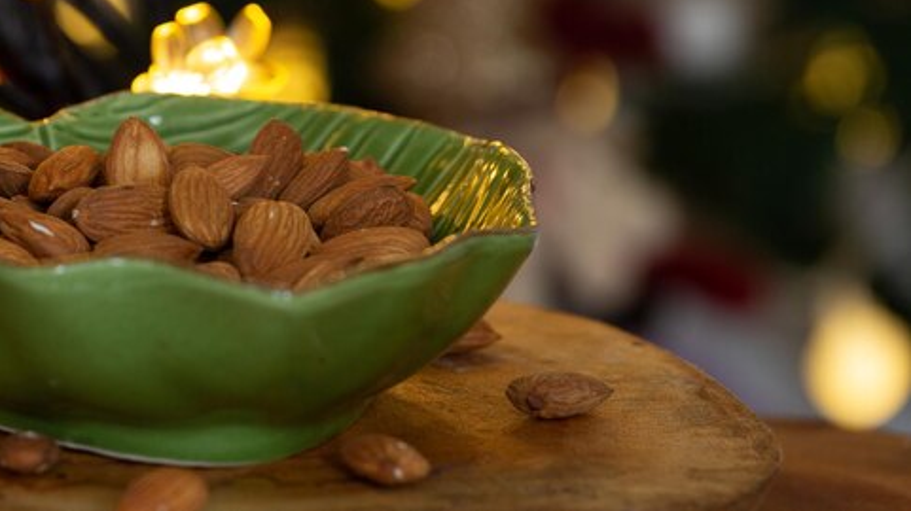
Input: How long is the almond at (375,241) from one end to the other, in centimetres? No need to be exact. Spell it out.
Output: Two centimetres
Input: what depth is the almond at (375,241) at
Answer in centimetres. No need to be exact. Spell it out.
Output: Fifty-one centimetres
